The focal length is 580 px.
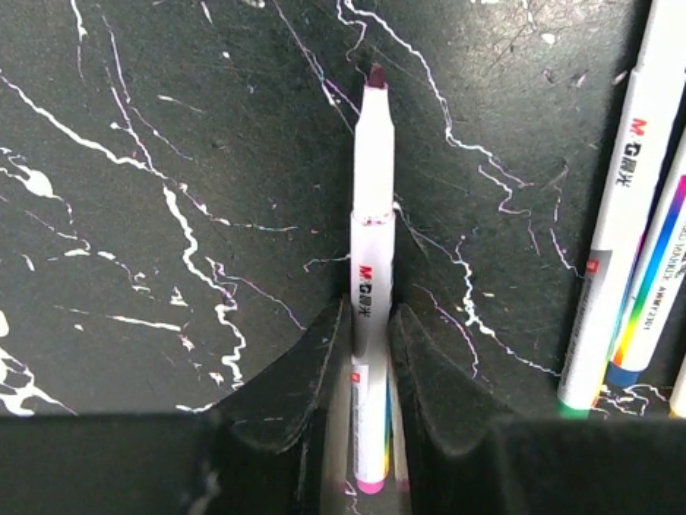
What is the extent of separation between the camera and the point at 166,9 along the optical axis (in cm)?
10.7

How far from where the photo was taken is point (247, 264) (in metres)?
0.14

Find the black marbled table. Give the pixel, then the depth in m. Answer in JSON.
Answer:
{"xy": [139, 57], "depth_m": 0.113}

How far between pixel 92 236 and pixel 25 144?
25 mm

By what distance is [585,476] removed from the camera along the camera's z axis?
1.24 inches

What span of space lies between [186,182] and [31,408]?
96 millimetres

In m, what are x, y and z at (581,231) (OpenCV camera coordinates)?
(0.057, -0.006, 0.133)

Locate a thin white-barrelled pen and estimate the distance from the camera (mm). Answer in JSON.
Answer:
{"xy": [375, 190], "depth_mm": 125}

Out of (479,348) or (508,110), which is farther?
(479,348)

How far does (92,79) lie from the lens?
0.12 meters

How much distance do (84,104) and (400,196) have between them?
6.9 centimetres

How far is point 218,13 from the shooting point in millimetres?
108

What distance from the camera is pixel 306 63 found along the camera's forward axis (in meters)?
0.11

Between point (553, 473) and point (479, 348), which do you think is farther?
point (479, 348)

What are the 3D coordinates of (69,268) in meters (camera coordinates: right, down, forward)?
(-0.067, 0.003, 0.144)

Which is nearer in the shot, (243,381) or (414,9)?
(414,9)

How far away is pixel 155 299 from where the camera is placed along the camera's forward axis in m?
0.15

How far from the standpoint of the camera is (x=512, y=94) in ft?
0.38

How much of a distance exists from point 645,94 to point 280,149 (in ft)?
0.24
